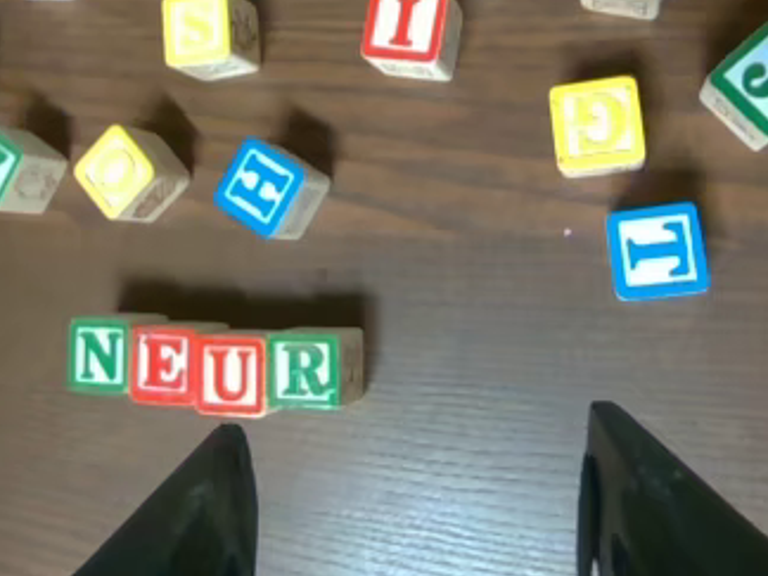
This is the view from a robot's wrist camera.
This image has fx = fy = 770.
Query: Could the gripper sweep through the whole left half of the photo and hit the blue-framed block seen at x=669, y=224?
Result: No.
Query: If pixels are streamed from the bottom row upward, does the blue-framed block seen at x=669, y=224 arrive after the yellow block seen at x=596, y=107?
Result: No.
